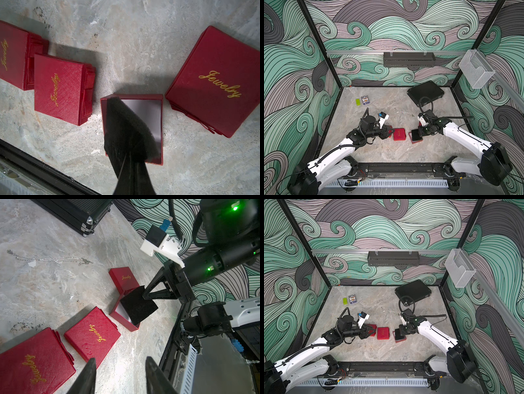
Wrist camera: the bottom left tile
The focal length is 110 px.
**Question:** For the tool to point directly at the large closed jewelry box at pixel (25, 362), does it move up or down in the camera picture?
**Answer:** down

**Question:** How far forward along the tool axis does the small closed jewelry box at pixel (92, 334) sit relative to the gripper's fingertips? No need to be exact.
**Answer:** 10 cm

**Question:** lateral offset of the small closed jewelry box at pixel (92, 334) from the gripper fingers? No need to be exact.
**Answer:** left 6 cm

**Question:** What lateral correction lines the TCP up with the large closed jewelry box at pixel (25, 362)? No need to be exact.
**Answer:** left 13 cm

